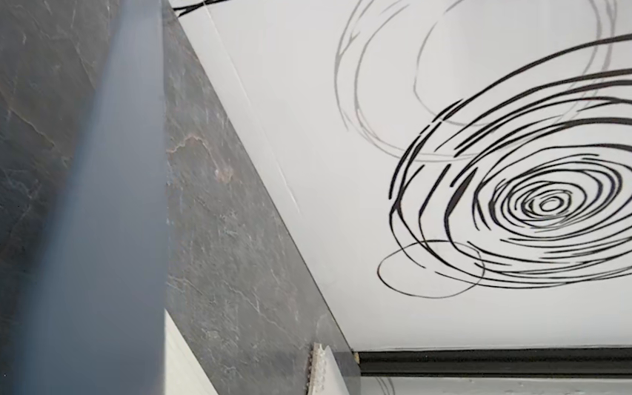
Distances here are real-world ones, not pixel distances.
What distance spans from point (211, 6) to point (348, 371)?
1.649 ft

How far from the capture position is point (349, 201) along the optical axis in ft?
1.90

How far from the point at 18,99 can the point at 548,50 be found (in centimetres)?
39.8

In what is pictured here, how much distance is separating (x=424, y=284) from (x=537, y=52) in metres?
0.32

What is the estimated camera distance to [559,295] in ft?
2.31

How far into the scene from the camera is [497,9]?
0.43 metres

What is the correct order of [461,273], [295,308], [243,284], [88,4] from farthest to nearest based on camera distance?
[461,273]
[295,308]
[243,284]
[88,4]

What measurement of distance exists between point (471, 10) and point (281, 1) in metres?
0.14

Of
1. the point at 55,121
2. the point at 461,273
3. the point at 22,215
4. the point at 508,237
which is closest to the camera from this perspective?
the point at 22,215

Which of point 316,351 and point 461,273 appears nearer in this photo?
point 316,351

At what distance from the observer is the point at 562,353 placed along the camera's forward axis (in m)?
0.80

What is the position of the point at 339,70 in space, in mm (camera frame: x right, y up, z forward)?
(14, 100, 457)

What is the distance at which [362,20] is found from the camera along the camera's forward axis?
42.5cm

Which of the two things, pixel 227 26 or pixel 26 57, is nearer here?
pixel 26 57

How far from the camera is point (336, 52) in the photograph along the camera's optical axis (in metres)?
0.44

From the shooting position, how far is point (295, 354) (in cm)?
50.8

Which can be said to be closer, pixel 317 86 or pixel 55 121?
pixel 55 121

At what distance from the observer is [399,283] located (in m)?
0.70

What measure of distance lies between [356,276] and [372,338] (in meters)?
0.17

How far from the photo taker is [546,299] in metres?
0.71

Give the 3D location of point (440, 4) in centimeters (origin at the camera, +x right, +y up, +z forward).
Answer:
(8.2, 13.1, 42.3)

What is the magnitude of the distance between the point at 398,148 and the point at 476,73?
0.09m

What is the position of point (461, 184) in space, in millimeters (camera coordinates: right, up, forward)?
(133, 9, 564)
